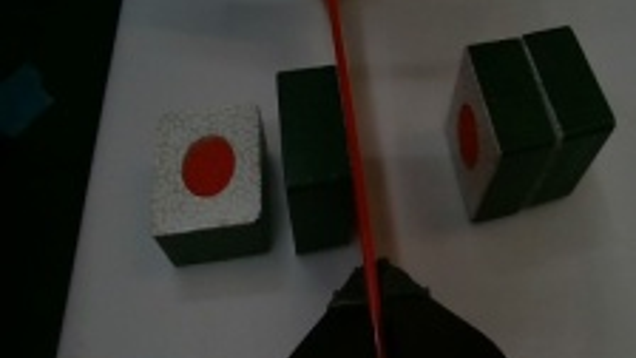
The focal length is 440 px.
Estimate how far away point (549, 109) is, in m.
0.13
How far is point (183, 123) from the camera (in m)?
0.15
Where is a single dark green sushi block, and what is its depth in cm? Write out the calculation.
Position in the image: (308, 166)
Opposite edges: (285, 164), (346, 155)
Apparent size = sqrt((346 - 285)^2 + (164 - 155)^2) = 62 px
Real size: about 1.8 cm
Distance = focal length * real size / apparent size = 440 * 1.8 / 62 = 12.8 cm
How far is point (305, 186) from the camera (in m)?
0.12
